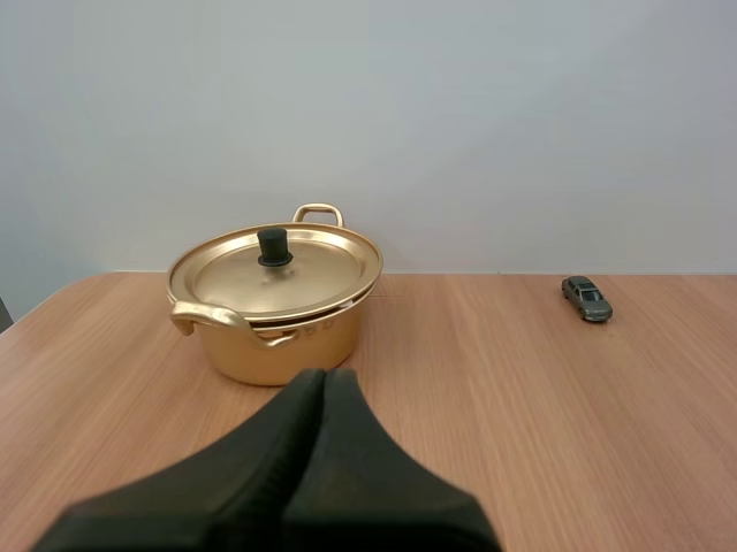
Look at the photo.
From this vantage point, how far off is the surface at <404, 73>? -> It's 41.0 cm away.
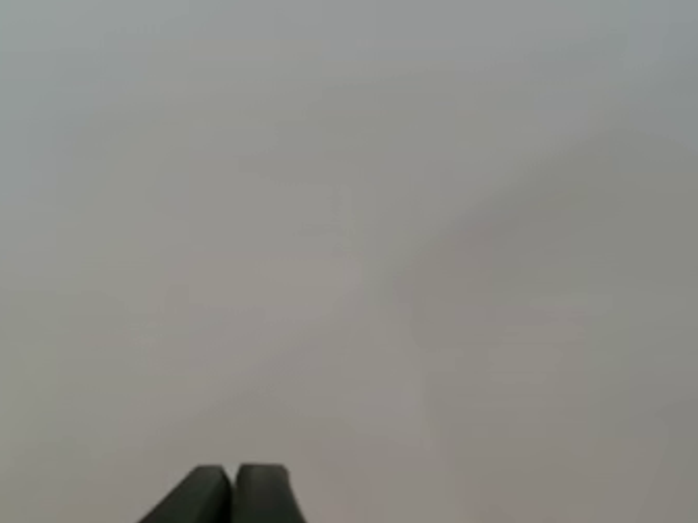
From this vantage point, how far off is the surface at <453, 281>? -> It's 27.2 cm away.
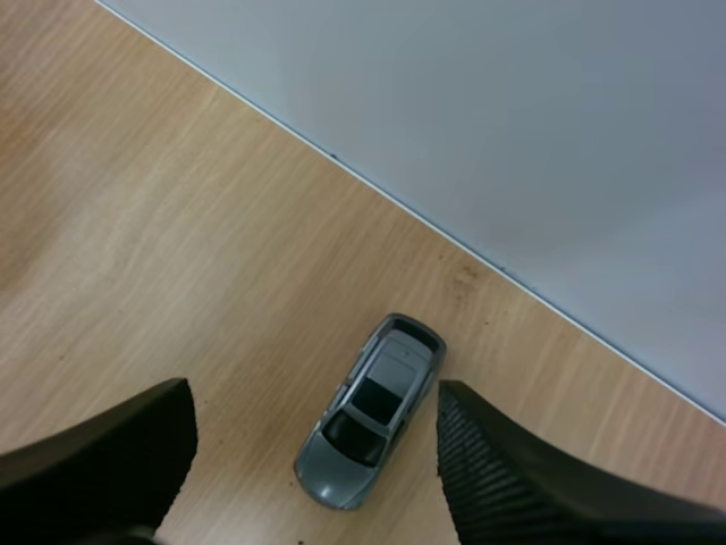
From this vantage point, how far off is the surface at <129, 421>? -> It's 8.6 cm away.
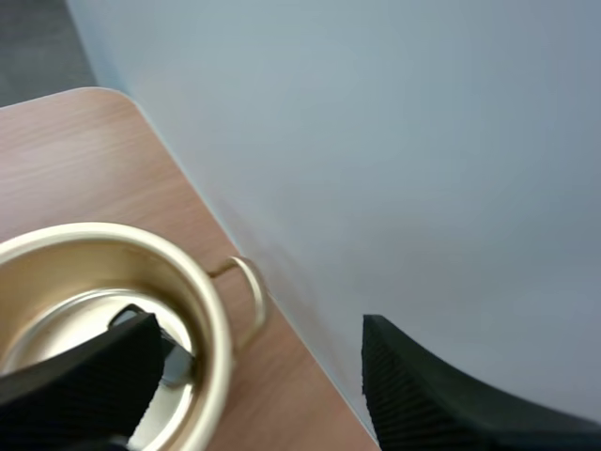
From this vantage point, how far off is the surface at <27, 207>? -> It's 29.9 cm away.
